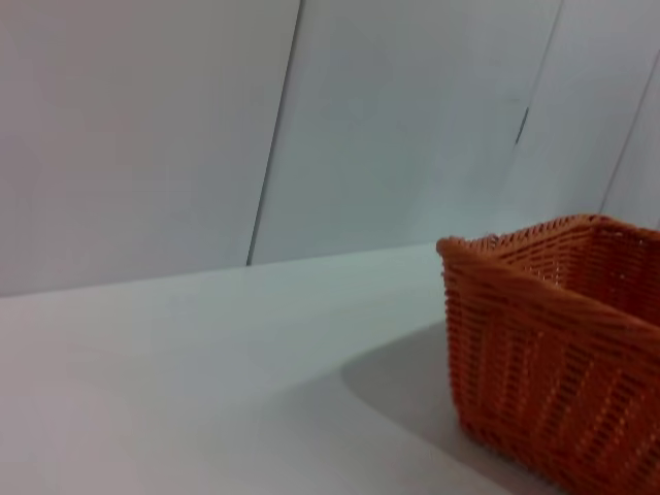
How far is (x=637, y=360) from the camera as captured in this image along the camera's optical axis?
27.1 cm

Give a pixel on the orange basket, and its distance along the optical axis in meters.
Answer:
[557, 352], 0.298 meters

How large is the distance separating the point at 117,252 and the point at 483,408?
0.816 feet

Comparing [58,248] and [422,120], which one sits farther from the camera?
[422,120]

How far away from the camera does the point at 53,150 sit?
1.175 feet

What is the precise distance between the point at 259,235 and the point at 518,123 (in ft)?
1.125

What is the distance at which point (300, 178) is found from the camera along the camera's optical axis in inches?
19.68

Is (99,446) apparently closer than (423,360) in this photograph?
Yes

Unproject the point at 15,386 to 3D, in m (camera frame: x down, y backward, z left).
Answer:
(0.066, -0.306, 0.148)

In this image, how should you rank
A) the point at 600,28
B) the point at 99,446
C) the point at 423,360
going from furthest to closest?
the point at 600,28, the point at 423,360, the point at 99,446

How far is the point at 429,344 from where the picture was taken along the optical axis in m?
0.467

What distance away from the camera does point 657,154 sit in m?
1.002

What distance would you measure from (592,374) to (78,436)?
9.25 inches

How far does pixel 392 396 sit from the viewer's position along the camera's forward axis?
386mm

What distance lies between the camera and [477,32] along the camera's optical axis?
570mm

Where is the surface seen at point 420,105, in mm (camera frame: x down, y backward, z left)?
(-129, -559, -86)

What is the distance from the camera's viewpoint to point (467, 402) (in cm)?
35.0

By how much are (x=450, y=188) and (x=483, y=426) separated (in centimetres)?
34.2
